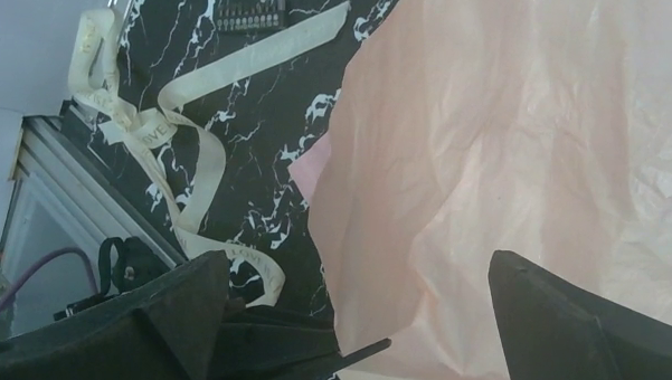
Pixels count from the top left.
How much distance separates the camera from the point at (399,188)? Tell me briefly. The camera is separated from the point at (399,188) by 10.8in.
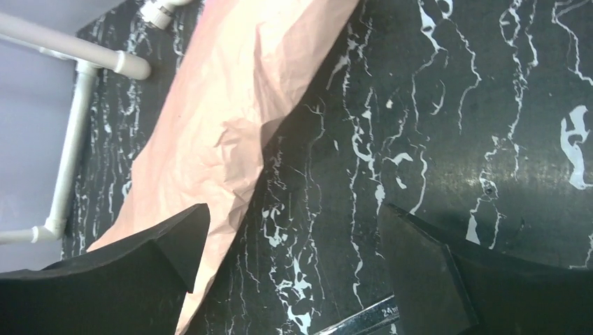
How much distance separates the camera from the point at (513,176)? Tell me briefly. The camera is separated from the point at (513,176) by 8.1in.
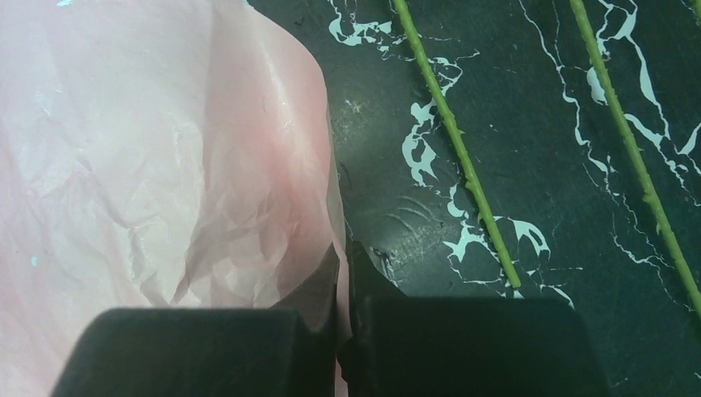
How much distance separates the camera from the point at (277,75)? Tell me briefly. The camera is separated from the point at (277,75) by 6.8in.
